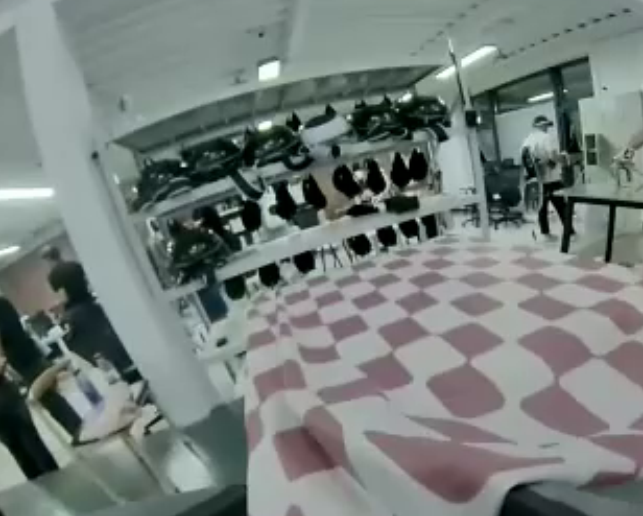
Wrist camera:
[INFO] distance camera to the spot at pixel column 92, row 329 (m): 2.11
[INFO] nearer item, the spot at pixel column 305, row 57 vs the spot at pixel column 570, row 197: spot at pixel column 570, row 197
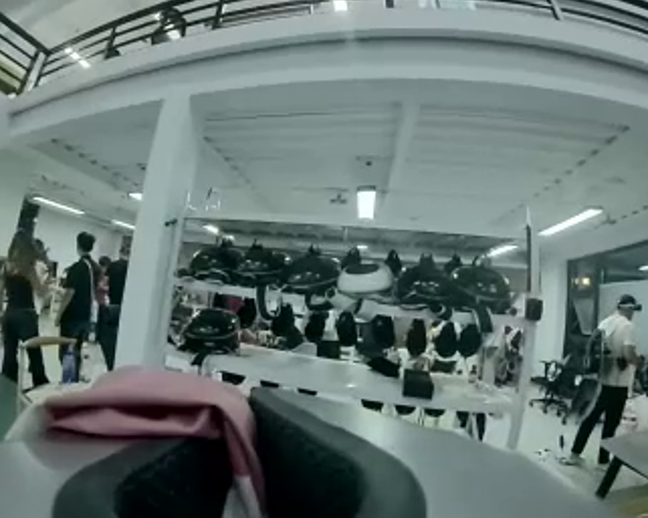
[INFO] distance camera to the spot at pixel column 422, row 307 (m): 1.50
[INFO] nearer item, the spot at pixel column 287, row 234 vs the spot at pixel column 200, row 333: spot at pixel column 200, row 333
